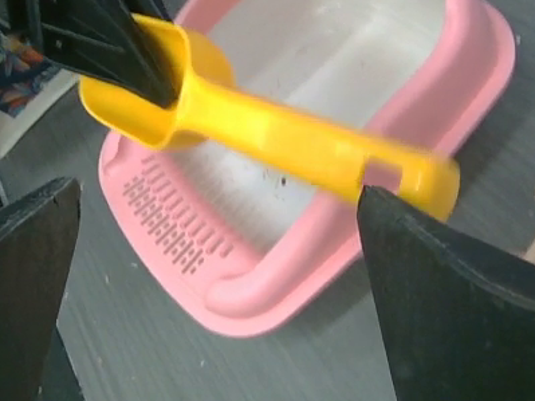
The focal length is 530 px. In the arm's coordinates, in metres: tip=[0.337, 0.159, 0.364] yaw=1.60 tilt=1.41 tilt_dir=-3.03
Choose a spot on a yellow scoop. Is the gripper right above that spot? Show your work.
Yellow scoop: at (322, 152)
Spot straight below the gripper: (396, 346)
Offset right in the picture: about 0.027 m, ignoring height (the point only appears left of the landing spot because of the viewpoint)
Offset up in the picture: about 0.019 m
Picture right, in the arm's axes = (cos(yaw), sin(yaw)) = (cos(1.60), sin(1.60)) = (-0.029, 1.000)
Picture up, in the arm's axes = (-sin(yaw), cos(yaw)) = (-1.000, -0.029)
Move = offset right * picture right + offset up * picture up = 0.027 * (-0.029, 1.000) + 0.019 * (-1.000, -0.029) = (-0.020, 0.026) m
Target = tip + move = (0.337, 0.159) + (-0.020, 0.026) = (0.317, 0.185) m
Distance to move = sqrt((-0.020)^2 + 0.026^2) = 0.033 m
Lined up (within 0.02 m)? 0.033 >= 0.02, so no
